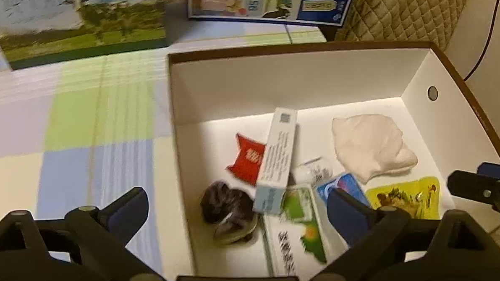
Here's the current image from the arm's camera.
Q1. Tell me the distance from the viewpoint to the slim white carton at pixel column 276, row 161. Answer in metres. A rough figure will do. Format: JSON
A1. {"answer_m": 0.29}

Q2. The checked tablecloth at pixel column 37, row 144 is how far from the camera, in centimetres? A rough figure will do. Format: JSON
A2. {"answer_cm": 34}

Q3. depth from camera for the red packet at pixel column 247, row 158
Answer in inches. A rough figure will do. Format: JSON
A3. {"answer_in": 13}

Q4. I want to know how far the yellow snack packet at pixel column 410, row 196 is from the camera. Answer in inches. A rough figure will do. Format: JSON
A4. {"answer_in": 13}

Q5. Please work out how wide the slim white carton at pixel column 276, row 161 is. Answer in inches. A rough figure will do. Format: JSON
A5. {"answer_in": 1}

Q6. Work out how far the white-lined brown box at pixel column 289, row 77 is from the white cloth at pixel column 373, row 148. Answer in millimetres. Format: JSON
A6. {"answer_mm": 131}

